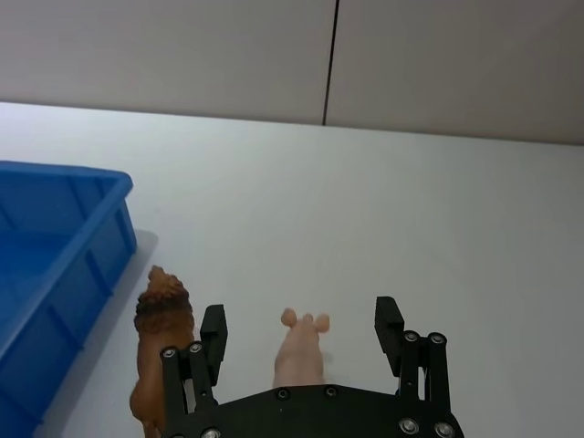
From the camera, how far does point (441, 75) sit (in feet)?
1.528

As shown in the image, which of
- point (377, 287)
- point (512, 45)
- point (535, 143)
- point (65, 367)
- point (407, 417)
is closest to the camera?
point (407, 417)

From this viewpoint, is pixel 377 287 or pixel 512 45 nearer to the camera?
pixel 377 287

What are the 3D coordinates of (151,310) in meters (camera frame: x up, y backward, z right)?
(-0.052, -0.205, -0.079)

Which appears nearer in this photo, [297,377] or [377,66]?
[297,377]

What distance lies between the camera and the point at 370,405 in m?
0.105

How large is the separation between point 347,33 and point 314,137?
0.442 feet

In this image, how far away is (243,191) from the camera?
0.397 meters

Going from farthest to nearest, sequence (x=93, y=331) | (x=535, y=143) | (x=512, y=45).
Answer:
(x=535, y=143)
(x=512, y=45)
(x=93, y=331)

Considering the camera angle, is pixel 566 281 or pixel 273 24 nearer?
pixel 566 281

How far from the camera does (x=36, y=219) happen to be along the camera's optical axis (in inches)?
12.55

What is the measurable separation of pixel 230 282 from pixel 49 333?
0.131 metres

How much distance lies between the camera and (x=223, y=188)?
0.400 meters

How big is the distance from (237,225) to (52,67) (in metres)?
0.391

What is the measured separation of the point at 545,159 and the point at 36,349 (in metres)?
0.577

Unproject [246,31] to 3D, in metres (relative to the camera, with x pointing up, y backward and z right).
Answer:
(0.240, -0.456, -0.056)

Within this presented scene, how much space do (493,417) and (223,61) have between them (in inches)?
18.84

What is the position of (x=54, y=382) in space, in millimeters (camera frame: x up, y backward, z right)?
(-103, -223, -148)

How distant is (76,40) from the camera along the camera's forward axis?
18.82 inches

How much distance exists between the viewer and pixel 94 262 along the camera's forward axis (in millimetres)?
251

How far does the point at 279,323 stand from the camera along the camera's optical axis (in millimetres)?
276

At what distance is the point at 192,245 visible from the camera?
333 millimetres

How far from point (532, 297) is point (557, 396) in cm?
8.6
